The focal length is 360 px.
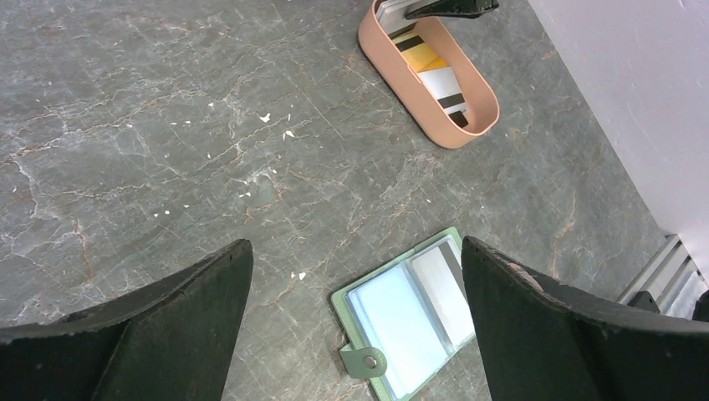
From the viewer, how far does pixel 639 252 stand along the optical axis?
56.0 cm

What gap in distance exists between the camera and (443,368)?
12.79 inches

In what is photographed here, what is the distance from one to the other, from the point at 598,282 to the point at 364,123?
0.382 meters

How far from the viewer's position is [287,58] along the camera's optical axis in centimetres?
35.9

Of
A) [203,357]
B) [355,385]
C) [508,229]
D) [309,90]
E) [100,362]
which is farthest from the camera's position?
[508,229]

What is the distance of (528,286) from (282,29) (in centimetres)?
36.2

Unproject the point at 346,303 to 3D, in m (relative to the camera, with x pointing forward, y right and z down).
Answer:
(0.295, -0.011, 0.083)

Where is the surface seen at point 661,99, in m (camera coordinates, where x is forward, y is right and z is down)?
(0.595, 0.501, -0.170)

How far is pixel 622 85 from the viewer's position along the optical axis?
0.627m

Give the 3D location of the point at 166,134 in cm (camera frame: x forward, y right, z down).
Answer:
(27.8, -15.0, -5.2)

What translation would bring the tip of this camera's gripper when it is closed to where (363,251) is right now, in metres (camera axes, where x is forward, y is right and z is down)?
(0.177, 0.005, 0.026)

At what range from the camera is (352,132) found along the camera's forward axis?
0.366 metres

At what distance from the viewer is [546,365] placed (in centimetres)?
8.1

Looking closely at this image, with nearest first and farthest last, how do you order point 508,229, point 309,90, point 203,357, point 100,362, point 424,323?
point 100,362 → point 203,357 → point 424,323 → point 309,90 → point 508,229

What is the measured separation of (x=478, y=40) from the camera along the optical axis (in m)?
0.543

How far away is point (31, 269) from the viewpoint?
8.41 inches

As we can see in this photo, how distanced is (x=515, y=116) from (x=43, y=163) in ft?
1.732

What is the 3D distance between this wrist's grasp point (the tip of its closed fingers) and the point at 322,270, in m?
0.160

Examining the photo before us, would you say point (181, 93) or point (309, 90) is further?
point (309, 90)

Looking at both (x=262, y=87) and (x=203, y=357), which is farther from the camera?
(x=262, y=87)

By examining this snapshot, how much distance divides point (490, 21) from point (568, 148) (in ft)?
0.787

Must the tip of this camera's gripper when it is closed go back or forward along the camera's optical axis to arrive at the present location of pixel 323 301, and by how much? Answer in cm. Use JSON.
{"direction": "forward", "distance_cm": 14.4}

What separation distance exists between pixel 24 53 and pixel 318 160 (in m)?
0.224

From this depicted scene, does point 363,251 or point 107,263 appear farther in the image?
point 363,251

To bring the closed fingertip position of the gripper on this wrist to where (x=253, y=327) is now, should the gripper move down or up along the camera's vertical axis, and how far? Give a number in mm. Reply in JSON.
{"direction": "down", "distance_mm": 72}

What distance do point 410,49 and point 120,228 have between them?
35.5 centimetres

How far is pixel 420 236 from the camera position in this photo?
36.3 cm
